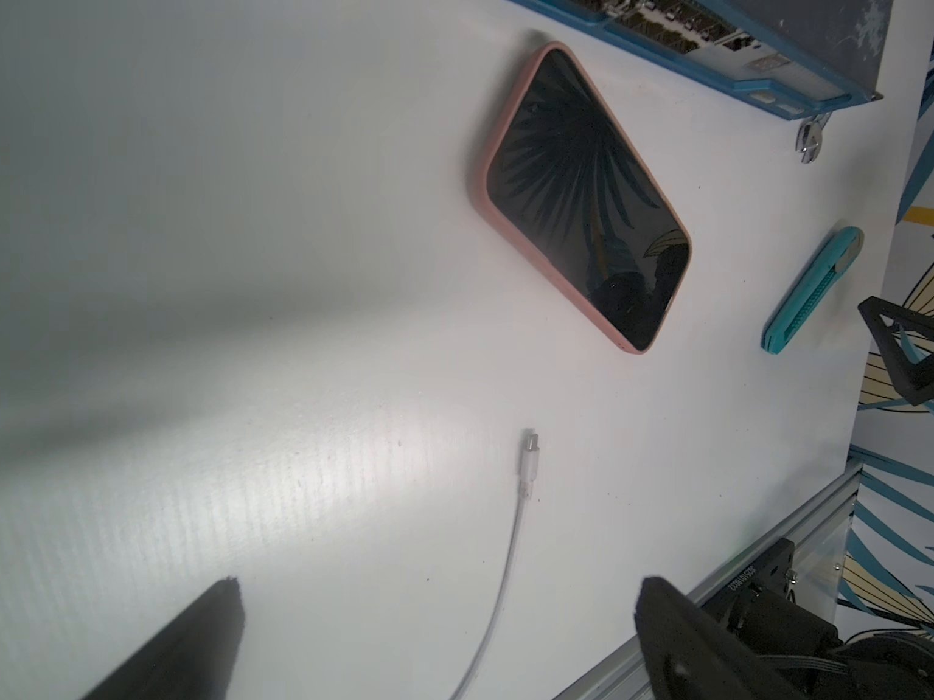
How far must the fingertips go to be at the teal utility knife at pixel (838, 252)? Measure in inches. Roughly is fine. Leave out the unit.
Answer:
17
How far away is the phone at pixel (566, 191) from the hand's fingertips? Measure in inches. Roughly is fine. Leave out the unit.
Answer:
6
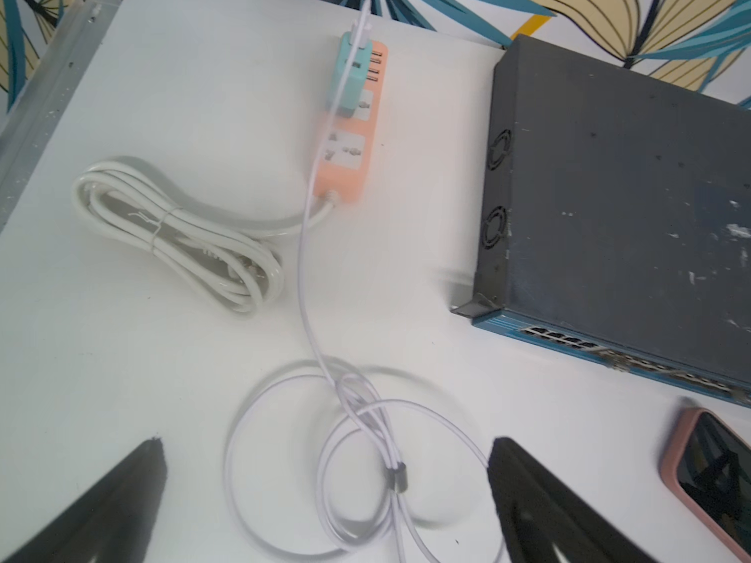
How far must the fingertips go to be at the dark grey switch box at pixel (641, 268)? Measure in inches. Roughly is fine. Leave out the unit.
Answer:
13
How far away is the phone from the hand's fingertips? Measure in inches. Roughly is fine. Leave out the unit.
Answer:
14
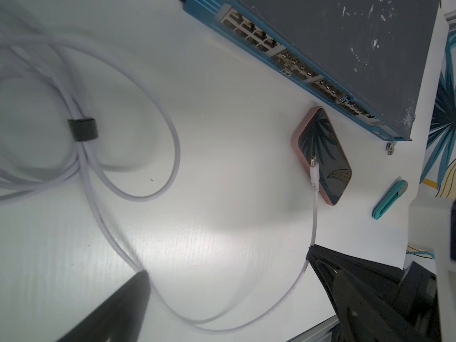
How far must the fingertips go to be at the phone at pixel (314, 140)? Measure in inches. Roughly is fine. Leave out the unit.
Answer:
9
